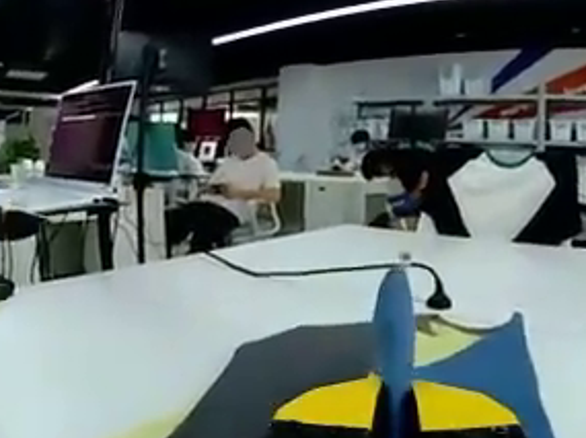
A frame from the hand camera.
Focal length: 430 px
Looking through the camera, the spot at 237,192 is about 2.798 m away.
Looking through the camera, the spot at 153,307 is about 0.587 m away.
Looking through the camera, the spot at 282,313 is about 0.583 m away.
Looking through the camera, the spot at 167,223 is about 2.573 m away.
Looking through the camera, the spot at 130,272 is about 0.761 m away.
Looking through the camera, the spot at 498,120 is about 4.664 m away.
